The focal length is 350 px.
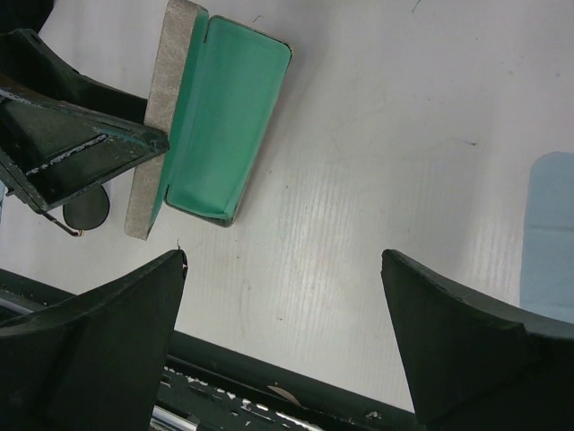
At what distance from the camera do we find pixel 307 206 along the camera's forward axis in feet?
0.97

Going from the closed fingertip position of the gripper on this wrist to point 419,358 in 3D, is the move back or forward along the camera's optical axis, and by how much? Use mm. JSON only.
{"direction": "back", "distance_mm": 40}

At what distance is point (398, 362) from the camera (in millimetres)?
271

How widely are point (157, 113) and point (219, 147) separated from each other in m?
0.07

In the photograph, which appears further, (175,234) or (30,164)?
(175,234)

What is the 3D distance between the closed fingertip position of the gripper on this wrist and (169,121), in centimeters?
12.8

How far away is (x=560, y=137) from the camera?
0.22 metres

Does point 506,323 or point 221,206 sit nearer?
point 506,323

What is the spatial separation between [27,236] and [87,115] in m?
0.35

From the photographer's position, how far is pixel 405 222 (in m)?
0.26

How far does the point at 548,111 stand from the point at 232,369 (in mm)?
330

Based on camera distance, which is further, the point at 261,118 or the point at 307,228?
the point at 307,228

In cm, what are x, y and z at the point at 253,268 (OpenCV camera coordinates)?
(-3.1, 4.8, 32.1)

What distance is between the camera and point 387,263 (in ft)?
0.47

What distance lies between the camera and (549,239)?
227 millimetres

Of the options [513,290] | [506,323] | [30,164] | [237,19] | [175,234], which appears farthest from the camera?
[175,234]

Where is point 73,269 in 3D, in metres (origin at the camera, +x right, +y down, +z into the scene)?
(-0.263, 0.065, 0.427)

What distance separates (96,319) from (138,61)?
362 millimetres

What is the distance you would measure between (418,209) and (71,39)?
43.5 centimetres

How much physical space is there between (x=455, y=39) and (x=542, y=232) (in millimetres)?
145

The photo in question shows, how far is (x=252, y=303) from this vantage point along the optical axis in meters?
0.32

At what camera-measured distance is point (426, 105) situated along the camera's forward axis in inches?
10.01

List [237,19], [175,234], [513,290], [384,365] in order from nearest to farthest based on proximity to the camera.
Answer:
[513,290] → [384,365] → [237,19] → [175,234]

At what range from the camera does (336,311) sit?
0.29 meters

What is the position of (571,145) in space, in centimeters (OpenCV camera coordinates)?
(18.1, -4.5, 22.0)

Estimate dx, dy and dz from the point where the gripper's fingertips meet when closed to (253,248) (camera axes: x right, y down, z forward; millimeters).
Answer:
(-29, 12, 170)

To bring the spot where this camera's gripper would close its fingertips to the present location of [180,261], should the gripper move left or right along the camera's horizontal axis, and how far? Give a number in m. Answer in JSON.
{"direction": "left", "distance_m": 0.042}
